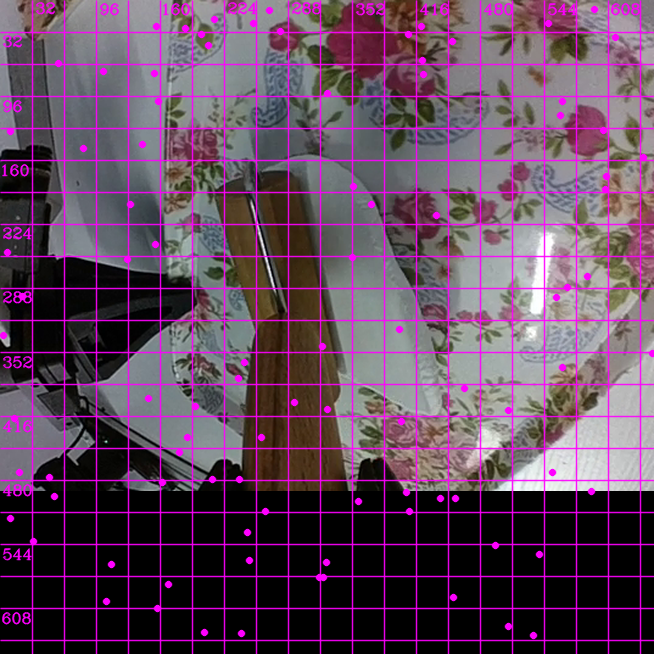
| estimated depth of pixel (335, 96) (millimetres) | 145 |
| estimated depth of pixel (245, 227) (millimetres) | 138 |
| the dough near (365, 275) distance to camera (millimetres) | 165 |
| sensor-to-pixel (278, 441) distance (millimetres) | 88 |
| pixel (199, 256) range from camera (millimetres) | 223 |
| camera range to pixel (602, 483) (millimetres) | 163 |
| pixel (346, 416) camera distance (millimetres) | 225 |
